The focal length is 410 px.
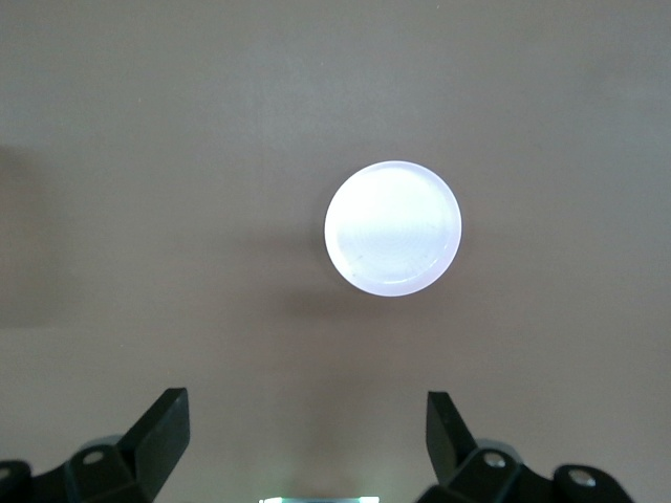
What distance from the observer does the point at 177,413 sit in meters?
0.140

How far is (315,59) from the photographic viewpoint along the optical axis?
1.693 feet

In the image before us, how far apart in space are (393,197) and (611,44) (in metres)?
0.339

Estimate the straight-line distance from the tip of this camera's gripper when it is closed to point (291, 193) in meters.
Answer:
0.417

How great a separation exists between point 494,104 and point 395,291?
28.3cm

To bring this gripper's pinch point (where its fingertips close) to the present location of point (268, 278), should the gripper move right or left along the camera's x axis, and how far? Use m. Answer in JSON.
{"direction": "left", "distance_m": 0.088}

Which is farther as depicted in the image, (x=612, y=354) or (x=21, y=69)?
(x=612, y=354)

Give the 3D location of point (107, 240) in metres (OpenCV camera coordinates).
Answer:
(-0.322, -0.018, 0.563)

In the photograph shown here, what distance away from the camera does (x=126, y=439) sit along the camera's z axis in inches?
4.54

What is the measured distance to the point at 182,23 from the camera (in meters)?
0.505

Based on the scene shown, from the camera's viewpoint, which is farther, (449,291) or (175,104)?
(449,291)

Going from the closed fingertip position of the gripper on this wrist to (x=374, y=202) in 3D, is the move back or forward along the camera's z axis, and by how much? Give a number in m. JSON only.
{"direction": "forward", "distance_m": 0.390}

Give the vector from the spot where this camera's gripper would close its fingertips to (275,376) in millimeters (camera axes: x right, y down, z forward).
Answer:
(-84, 127, 447)

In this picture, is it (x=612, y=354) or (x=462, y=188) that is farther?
(x=612, y=354)

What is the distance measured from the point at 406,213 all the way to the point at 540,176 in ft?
0.625

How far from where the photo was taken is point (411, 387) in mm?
617

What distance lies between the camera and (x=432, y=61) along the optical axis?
0.519m

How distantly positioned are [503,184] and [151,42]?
49.7 cm

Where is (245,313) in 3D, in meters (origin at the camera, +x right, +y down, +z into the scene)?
(-0.134, 0.088, 0.589)

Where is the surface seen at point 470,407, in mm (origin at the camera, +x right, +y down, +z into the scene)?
(205, 239, 625)

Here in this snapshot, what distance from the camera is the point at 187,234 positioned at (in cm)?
56.3

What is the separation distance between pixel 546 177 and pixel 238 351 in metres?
0.503

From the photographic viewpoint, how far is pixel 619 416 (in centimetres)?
63.2

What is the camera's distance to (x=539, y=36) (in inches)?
20.24

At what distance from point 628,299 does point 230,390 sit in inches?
23.99
